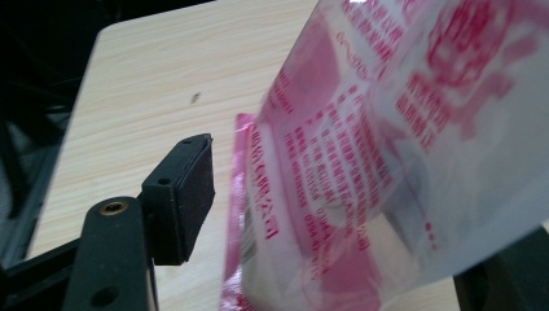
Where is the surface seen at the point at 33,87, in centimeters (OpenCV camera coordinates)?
(-89.8, -25.4, 103.8)

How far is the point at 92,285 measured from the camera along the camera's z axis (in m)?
0.046

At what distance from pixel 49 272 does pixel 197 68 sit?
24.9 cm

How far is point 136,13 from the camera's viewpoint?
1547 millimetres

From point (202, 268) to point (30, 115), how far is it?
130.1 cm

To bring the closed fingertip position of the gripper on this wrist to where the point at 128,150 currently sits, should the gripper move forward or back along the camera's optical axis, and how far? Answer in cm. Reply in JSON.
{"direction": "forward", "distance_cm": 9.9}

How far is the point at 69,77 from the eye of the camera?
1.126 m

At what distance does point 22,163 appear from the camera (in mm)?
1103

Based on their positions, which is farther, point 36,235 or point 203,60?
point 203,60

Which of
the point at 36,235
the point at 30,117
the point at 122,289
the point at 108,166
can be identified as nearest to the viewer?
the point at 122,289

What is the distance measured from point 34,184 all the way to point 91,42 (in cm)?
60.2

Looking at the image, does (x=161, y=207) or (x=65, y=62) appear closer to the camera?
(x=161, y=207)

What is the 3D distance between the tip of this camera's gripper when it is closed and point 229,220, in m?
0.070

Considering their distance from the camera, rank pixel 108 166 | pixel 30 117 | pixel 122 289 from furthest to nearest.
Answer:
pixel 30 117 → pixel 108 166 → pixel 122 289

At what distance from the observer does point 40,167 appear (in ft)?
3.563

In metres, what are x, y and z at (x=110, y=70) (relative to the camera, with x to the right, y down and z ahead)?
(-0.172, -0.090, 0.295)

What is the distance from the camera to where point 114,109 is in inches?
9.83

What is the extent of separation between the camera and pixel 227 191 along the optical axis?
18.0 centimetres

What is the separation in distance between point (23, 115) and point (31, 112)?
1.09 inches

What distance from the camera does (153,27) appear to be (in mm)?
354

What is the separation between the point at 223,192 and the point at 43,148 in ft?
4.423

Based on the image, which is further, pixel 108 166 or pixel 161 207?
pixel 108 166

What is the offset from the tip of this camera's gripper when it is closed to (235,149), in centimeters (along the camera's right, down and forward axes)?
(-3.8, -1.2, 8.9)

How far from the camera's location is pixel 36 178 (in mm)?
1052

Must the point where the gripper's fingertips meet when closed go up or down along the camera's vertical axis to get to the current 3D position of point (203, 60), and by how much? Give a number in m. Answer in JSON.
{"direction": "up", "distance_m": 0.106}

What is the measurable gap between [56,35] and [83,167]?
46.50 inches

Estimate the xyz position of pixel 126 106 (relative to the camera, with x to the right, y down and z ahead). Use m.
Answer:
(-0.132, -0.044, 0.250)
